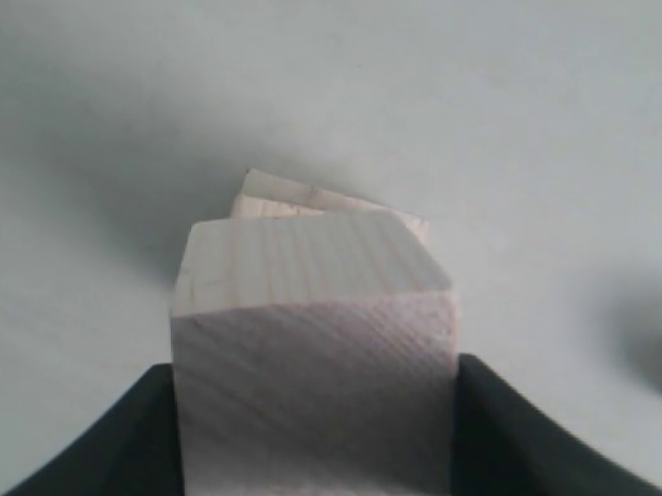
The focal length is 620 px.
how about point (157,466), is it farther than 6 centimeters from the camera
Return a boolean.
Answer: true
Depth of point (538,138) from the viewer, in cm? Answer in a sentence.
Answer: The depth of point (538,138) is 33.2 centimeters.
What's the distance to point (286,144) from the camera position, in cm? Answer in a sentence.
Answer: The distance between the lens and point (286,144) is 33.7 centimeters.
